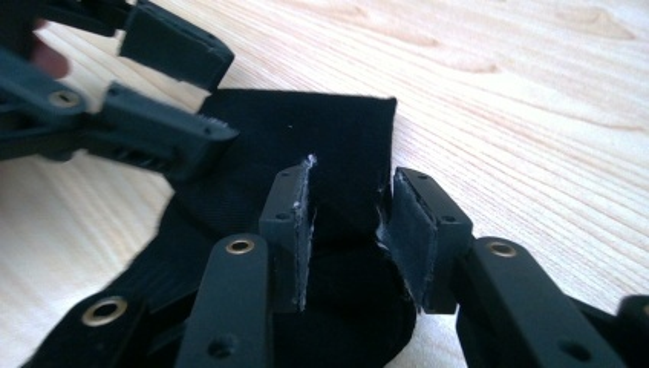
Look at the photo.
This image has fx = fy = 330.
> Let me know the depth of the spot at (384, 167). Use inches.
~4.5 inches
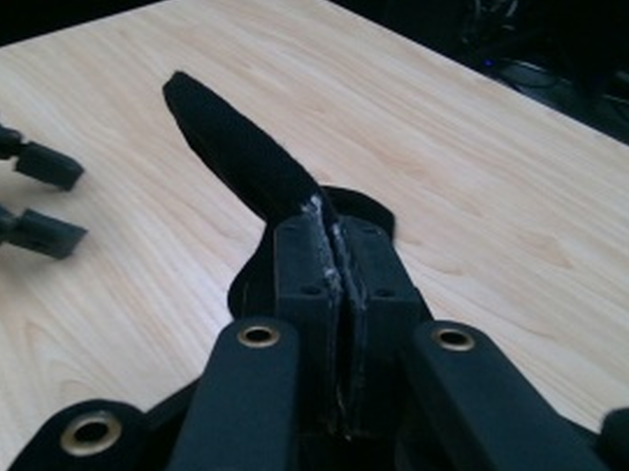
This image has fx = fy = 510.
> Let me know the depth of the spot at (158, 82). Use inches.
~17.9 inches
